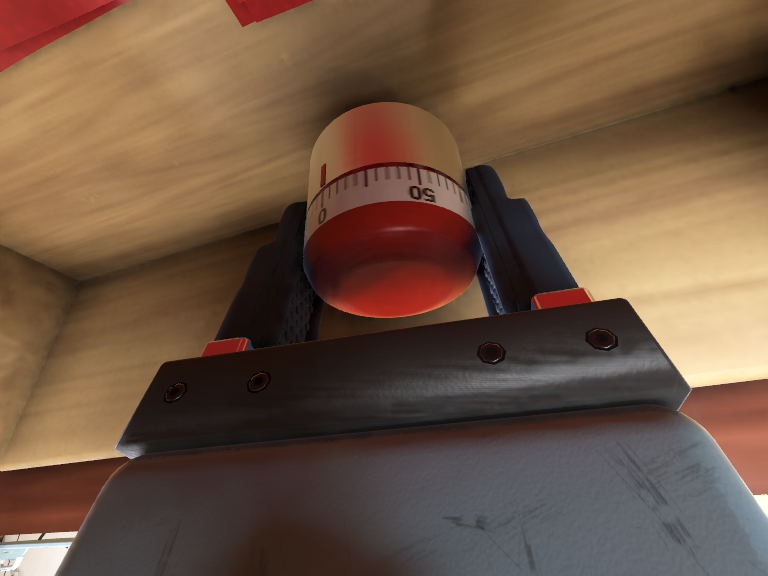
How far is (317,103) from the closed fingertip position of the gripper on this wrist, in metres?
0.07

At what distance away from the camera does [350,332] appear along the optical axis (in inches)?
6.83

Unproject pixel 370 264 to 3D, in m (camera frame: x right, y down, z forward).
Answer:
(-0.004, -0.007, 0.106)

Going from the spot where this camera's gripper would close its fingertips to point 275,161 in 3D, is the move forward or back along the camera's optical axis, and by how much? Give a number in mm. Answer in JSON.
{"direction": "forward", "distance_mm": 39}

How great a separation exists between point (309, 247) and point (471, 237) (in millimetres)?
51

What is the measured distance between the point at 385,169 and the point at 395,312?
5.3cm

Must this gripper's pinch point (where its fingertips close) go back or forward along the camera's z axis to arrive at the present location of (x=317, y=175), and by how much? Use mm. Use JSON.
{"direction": "back", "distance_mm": 28}

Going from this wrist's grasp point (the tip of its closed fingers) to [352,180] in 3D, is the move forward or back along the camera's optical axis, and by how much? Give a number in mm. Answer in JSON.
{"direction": "back", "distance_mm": 43}

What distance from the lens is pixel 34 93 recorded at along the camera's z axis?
152 mm

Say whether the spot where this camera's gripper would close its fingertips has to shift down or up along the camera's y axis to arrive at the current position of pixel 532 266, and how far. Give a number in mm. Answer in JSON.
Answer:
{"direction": "down", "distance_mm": 26}

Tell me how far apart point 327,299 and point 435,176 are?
0.06m

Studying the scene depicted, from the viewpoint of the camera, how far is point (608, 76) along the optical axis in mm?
160

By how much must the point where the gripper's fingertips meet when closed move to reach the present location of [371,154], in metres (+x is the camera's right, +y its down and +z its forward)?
(-0.007, -0.011, -0.040)

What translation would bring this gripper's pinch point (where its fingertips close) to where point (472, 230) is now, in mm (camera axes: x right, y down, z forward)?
(24, 13, -41)

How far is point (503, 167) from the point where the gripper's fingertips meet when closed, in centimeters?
8.1

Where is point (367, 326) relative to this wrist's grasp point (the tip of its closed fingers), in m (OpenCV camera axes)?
(-0.011, 0.050, 0.022)

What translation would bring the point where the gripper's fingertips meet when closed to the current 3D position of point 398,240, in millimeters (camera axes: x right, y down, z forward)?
(1, 18, -50)

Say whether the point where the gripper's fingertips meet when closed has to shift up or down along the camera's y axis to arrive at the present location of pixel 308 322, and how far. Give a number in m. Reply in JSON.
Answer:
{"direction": "down", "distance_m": 0.043}

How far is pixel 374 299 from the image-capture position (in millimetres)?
124

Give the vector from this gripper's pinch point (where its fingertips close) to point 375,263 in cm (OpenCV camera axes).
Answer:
(-0.6, 2.4, -4.5)
